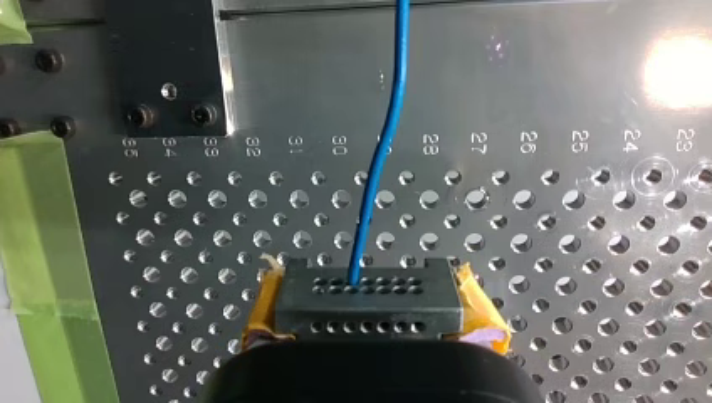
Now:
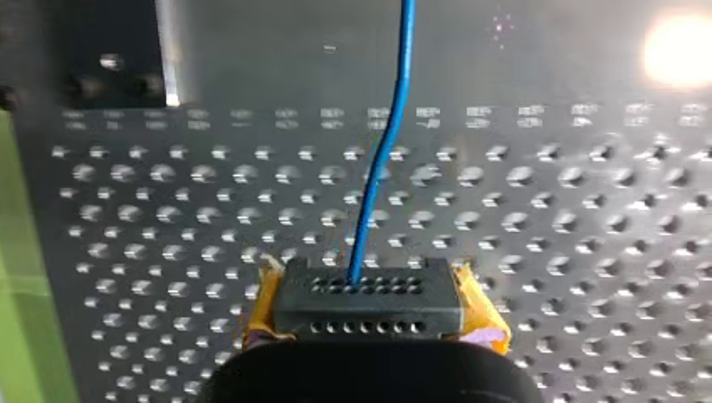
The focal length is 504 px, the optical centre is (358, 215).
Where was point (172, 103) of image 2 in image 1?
[230, 131]
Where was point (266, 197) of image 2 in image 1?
[315, 220]
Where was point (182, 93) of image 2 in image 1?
[236, 121]
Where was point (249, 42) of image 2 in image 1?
[308, 73]
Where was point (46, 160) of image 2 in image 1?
[102, 186]
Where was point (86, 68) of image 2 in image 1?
[145, 97]
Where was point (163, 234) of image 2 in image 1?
[212, 256]
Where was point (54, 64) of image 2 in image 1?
[115, 94]
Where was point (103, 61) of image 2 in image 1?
[163, 91]
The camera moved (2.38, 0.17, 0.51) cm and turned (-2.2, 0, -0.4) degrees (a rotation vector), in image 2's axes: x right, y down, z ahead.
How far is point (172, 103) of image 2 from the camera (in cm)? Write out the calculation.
Match in image 1: (230, 131)
Lens distortion: small
Without the rotation = (230, 131) rotated by (2.2, 0, 0.4) degrees = (230, 110)
Shift in x = 230 − 172 = 58 px
Pixels from centre = 230 − 358 = -128 px
Depth = (focal length × move right − pixels from centre × move ahead) ÷ shift = (504 × 2.38 − (-128) × 0.51) ÷ 58 = (1199.52 − (-65.28)) ÷ 58 = 1264.8 ÷ 58 = 21.8 cm
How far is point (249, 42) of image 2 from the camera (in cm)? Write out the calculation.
Match in image 1: (308, 73)
Lens distortion: small
Without the rotation = (308, 73) rotated by (2.2, 0, 0.4) degrees = (308, 52)
Shift in x = 308 − 249 = 59 px
Pixels from centre = 308 − 358 = -50 px
Depth = (focal length × move right − pixels from centre × move ahead) ÷ shift = (504 × 2.38 − (-50) × 0.51) ÷ 59 = (1199.52 − (-25.5)) ÷ 59 = 1225.02 ÷ 59 = 20.8 cm
